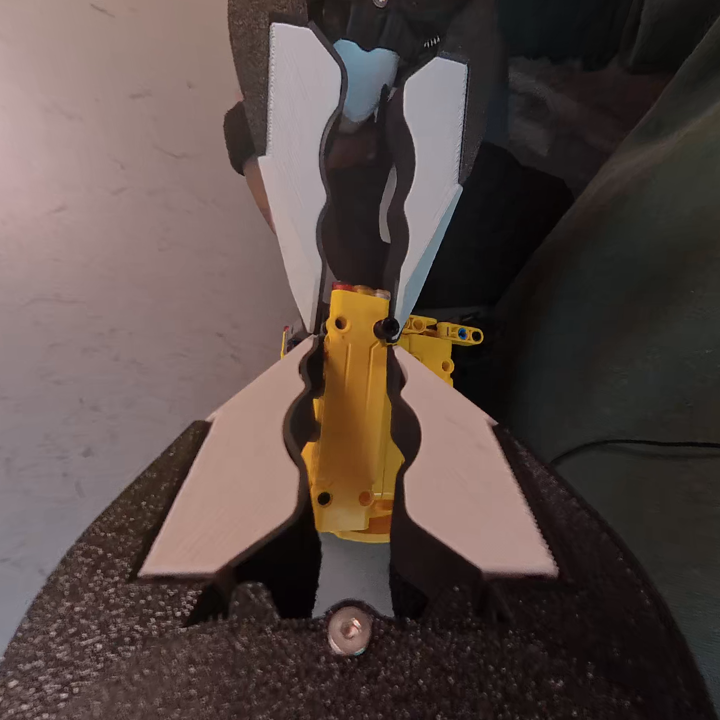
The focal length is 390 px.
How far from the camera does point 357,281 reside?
0.829ft

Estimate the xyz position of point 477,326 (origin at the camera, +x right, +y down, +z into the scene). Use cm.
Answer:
(5.8, -1.6, 19.2)

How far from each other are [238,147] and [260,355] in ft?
0.353

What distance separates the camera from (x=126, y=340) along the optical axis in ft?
0.682

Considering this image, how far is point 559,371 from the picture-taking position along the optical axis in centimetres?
23.3

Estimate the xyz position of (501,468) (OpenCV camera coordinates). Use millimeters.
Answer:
(30, 23, 81)

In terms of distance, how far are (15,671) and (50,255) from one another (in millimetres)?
212

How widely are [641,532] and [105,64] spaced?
14.97 inches

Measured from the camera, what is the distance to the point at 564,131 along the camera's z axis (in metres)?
1.571

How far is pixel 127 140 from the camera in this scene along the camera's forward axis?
231 mm

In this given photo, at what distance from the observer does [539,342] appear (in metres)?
0.250

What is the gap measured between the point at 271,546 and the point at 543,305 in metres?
0.245

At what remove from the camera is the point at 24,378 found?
188mm

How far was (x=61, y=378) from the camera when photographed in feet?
0.635

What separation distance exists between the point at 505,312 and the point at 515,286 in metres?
0.021

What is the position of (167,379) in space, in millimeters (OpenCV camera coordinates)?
(-104, 12, 211)

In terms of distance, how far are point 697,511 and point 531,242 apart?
0.692 feet

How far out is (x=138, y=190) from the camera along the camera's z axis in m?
0.227
